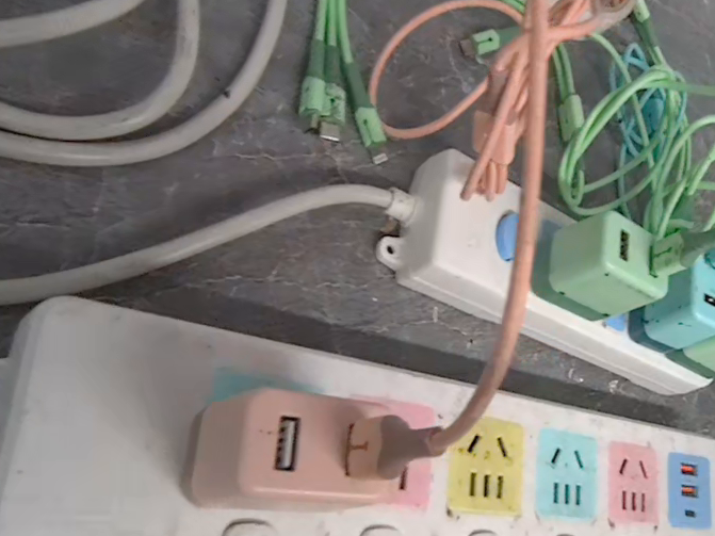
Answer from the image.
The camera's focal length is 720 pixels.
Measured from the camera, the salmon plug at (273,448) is 19 centimetres away.
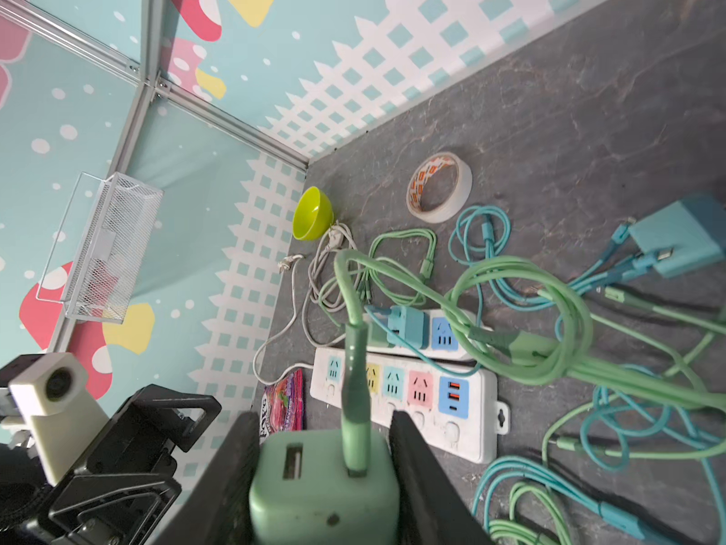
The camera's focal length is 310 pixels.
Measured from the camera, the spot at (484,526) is 31 centimetres away.
